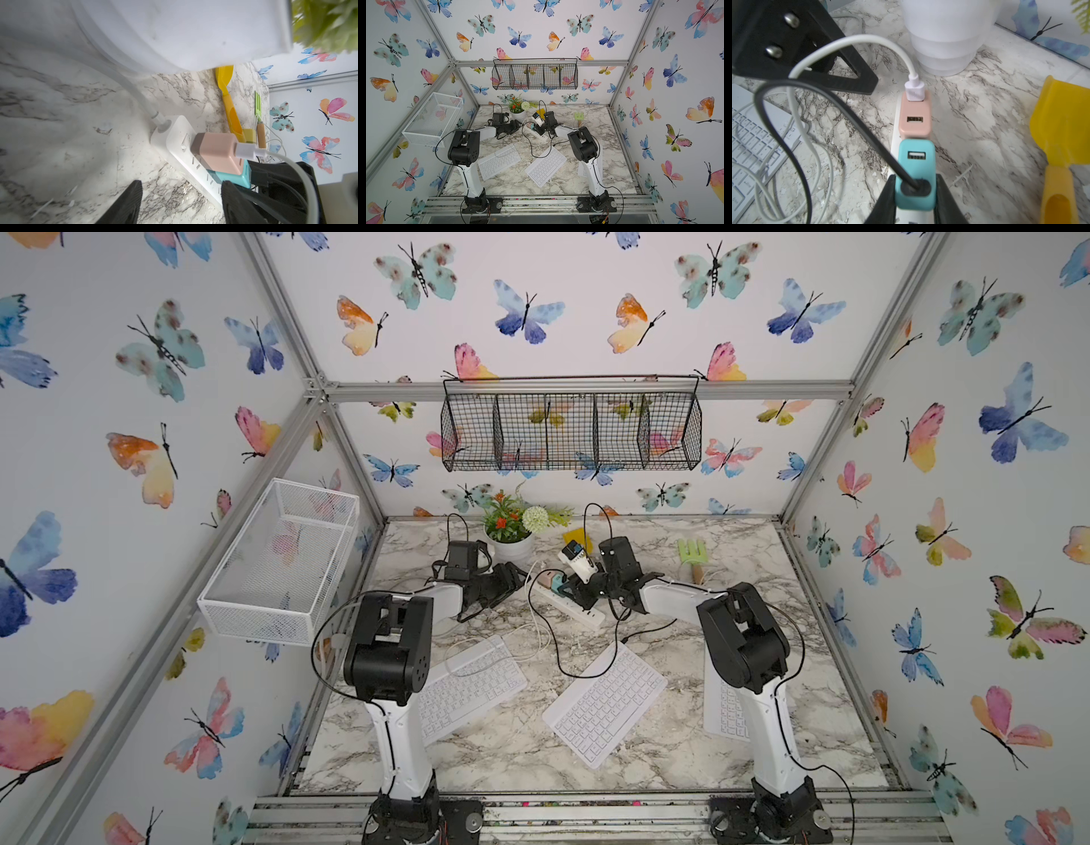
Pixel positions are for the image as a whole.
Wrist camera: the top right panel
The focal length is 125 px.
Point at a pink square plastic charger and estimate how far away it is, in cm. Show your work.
Position in the image: (915, 120)
Opposite edges: (900, 115), (931, 115)
Span in pixels = 931 - 900 = 31 px
Real span ≈ 2.5 cm
Depth = focal length · real span / span in pixels = 125 · 2.5 / 31 = 10.1 cm
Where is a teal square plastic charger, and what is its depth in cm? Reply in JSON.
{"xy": [915, 161], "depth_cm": 8.0}
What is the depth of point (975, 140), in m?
0.154
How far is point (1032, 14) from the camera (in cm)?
22.9
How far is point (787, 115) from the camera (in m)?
0.203
